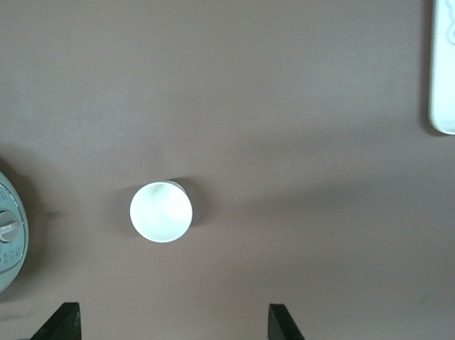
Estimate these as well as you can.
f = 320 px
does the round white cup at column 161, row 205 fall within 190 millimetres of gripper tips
no
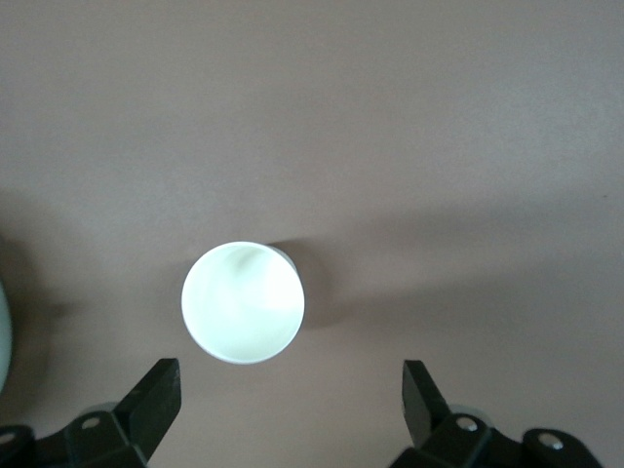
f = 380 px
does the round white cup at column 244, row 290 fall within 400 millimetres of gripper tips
yes
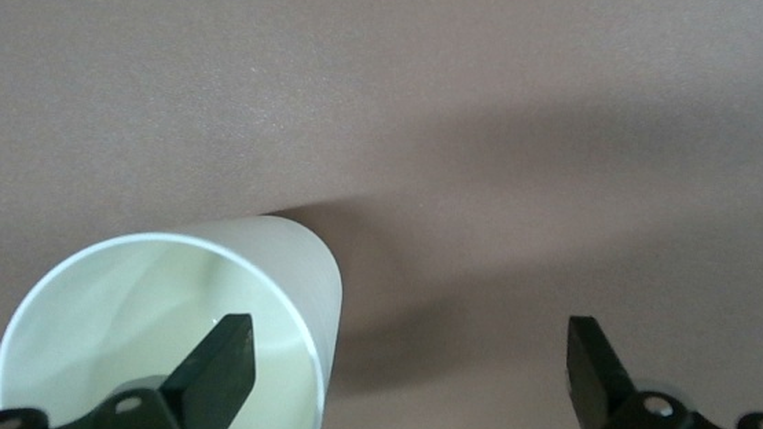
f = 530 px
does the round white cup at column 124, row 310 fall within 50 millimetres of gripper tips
no
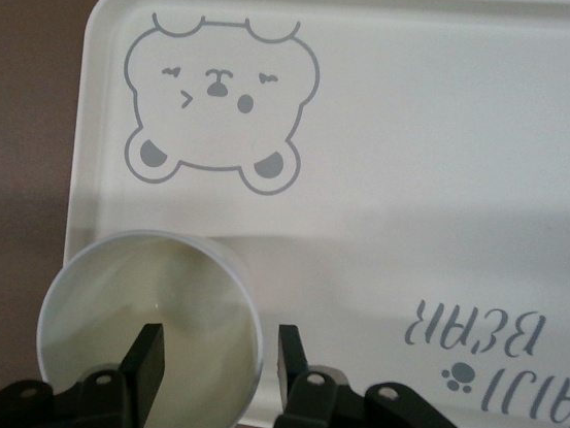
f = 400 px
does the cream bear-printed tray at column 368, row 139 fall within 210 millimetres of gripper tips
yes
